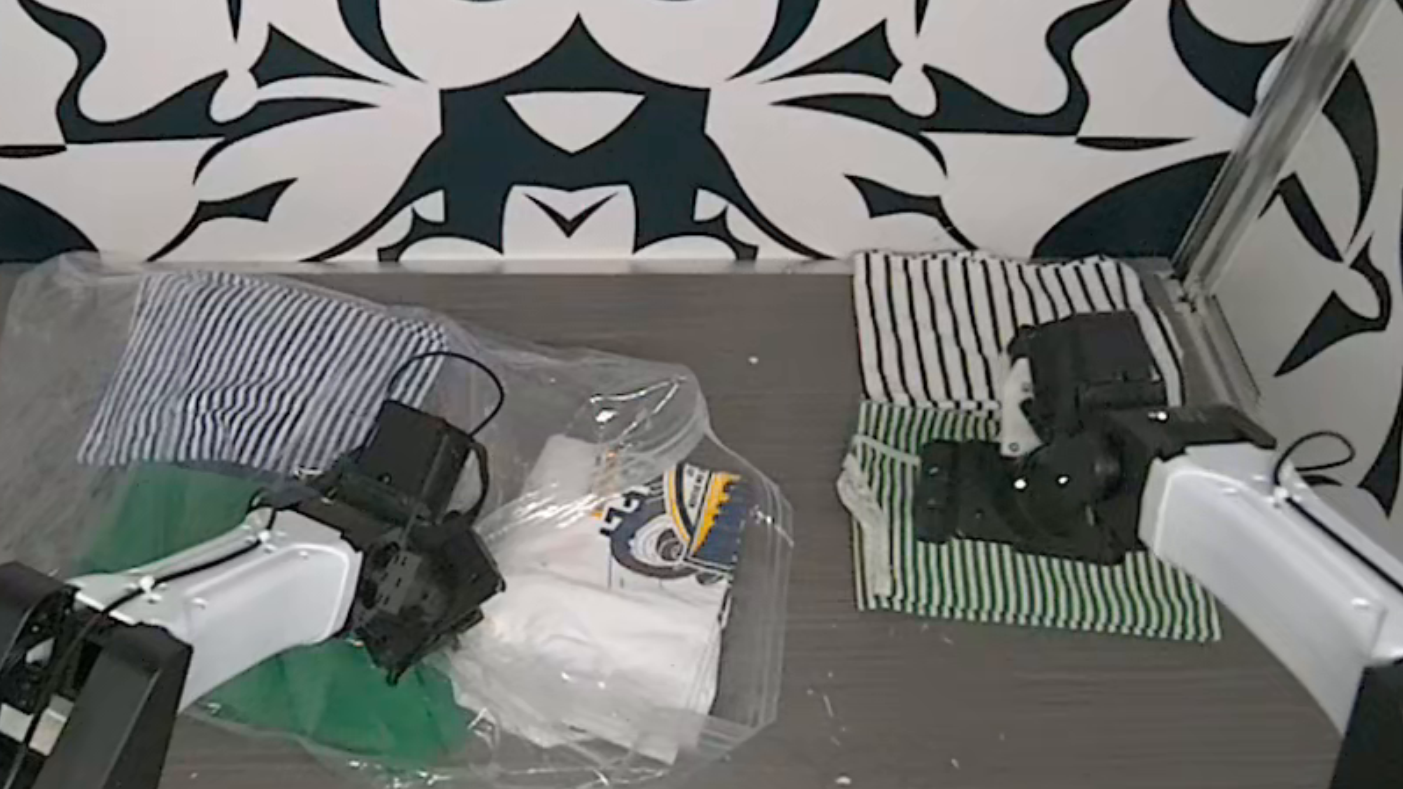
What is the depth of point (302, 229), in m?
1.24
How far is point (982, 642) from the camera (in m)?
0.99
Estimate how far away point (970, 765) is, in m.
0.93
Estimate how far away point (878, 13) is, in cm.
108.2
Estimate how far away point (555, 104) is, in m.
1.13
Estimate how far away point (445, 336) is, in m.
1.13
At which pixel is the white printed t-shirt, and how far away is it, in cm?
(610, 615), 98.2 cm
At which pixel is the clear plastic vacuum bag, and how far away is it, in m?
(643, 619), 0.977 m
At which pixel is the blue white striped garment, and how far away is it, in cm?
(206, 368), 105.7 cm
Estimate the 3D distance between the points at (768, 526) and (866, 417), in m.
0.14
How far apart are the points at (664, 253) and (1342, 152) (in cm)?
56.0
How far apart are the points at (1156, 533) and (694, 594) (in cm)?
38.8
